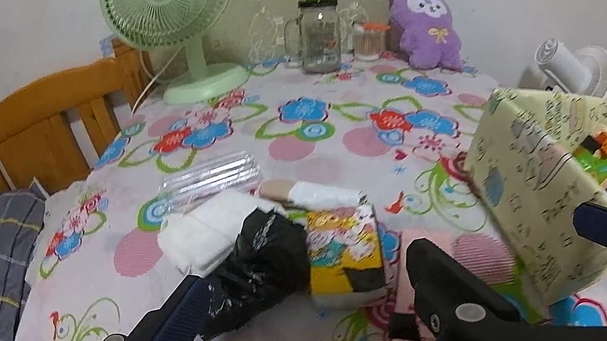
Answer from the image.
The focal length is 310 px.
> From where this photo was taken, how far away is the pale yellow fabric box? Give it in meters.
0.19
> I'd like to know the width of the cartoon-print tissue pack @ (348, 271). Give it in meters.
0.05
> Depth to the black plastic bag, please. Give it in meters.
0.18
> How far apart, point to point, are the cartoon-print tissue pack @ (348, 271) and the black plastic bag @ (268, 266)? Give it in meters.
0.05
